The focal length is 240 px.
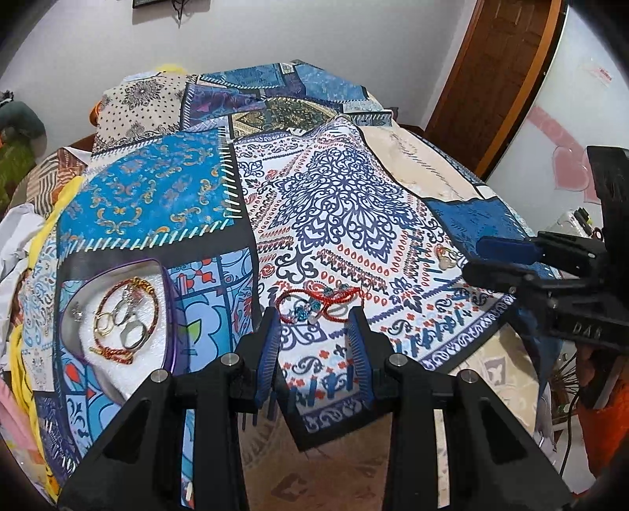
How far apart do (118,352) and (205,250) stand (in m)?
0.112

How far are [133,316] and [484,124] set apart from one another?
81.50 inches

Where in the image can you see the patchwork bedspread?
(322, 184)

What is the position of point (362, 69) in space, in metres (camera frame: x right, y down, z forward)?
(0.329, -1.291, 1.315)

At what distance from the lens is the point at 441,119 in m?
1.685

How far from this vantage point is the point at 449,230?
0.196 metres

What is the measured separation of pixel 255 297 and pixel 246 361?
0.216ft

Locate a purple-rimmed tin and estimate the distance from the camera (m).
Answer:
[118, 314], 0.120 m

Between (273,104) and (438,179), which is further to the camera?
(273,104)

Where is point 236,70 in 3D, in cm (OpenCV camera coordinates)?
(-25.8, -59.5, 58.8)

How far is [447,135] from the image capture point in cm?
166.3

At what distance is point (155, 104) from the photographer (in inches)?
14.39

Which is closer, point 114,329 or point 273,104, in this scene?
point 114,329

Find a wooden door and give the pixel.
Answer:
[495, 78]

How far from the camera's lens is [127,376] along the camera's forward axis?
0.097 metres

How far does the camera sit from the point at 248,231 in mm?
206

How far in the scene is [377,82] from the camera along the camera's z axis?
4.748 feet

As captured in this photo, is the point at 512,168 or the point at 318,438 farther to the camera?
the point at 512,168

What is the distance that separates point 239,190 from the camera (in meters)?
0.237

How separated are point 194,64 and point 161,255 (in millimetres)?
1359

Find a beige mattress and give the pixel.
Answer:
(354,471)
